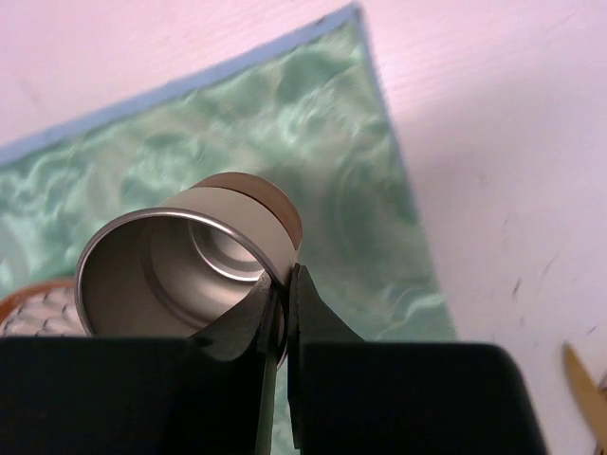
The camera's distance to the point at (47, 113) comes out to ten inches.
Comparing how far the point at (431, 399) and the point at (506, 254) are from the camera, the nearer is the point at (431, 399).
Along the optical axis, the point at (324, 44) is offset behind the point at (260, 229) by four inches.
